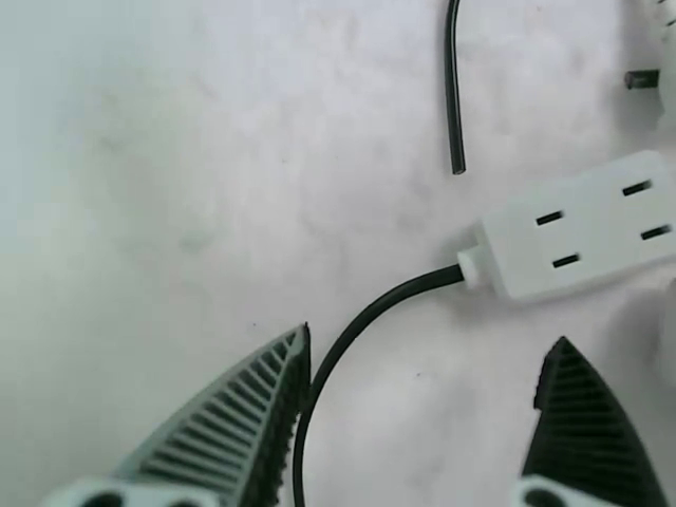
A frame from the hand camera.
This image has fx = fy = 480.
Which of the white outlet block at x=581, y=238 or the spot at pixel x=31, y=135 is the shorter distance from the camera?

the white outlet block at x=581, y=238

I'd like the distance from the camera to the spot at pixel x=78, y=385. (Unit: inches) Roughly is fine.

roughly 7 inches

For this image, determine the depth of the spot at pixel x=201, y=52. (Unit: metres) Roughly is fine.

roughly 0.17 metres

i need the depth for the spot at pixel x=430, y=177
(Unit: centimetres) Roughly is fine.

roughly 15 centimetres

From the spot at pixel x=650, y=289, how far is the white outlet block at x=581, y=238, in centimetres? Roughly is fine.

roughly 3 centimetres

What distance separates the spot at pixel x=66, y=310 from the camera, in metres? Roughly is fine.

roughly 0.18 metres

